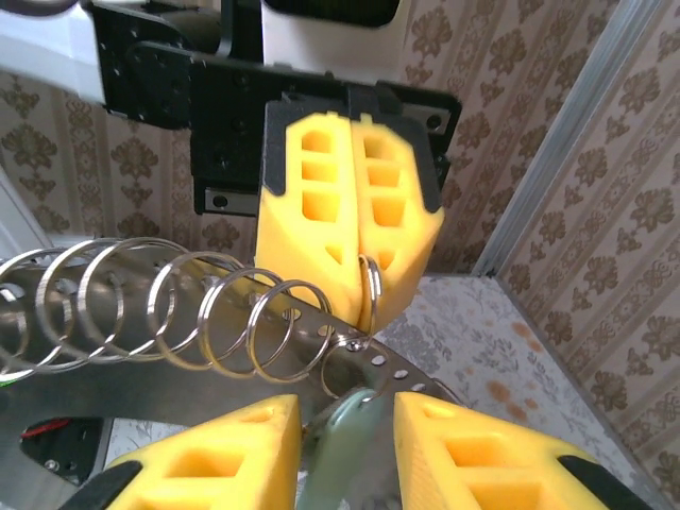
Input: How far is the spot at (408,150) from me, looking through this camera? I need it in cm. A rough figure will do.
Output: 13 cm
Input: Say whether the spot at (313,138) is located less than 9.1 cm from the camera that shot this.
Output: No
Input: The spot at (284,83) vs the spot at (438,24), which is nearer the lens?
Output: The spot at (284,83)
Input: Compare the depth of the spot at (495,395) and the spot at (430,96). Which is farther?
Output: The spot at (495,395)
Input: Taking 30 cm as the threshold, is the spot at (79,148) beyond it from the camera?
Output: Yes
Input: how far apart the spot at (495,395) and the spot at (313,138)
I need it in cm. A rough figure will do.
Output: 64 cm
